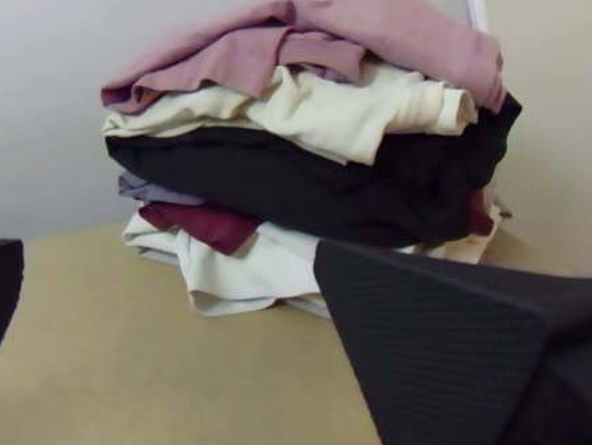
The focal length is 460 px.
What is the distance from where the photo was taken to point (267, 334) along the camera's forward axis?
1.053 feet

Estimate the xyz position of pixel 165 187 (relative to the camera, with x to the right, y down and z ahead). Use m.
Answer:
(-0.112, -0.029, 0.385)

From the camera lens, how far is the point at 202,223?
0.370 metres

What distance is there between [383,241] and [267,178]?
92 mm

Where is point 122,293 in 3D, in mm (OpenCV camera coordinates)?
(-151, 67, 390)

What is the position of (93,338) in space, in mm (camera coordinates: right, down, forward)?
(-153, 96, 332)

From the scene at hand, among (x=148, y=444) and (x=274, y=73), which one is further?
(x=274, y=73)

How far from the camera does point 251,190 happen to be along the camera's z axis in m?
0.324

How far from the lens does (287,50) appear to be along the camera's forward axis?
0.281 meters

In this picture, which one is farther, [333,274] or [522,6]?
[522,6]

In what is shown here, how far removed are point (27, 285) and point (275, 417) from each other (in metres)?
0.314

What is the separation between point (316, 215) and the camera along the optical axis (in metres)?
0.292

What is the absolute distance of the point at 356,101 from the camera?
0.254 m

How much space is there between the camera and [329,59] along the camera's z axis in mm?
271

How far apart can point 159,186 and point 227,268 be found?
0.347 ft

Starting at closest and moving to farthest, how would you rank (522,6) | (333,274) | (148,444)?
(333,274) → (148,444) → (522,6)

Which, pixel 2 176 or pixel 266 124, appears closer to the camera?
pixel 266 124

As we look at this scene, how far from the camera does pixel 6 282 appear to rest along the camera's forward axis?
8.3 cm

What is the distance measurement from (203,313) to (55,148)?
0.382 meters

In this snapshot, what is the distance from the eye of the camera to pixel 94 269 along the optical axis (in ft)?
1.431

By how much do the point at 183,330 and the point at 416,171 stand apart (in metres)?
0.202

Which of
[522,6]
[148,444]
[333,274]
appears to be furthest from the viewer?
[522,6]

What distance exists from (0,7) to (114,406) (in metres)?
0.531
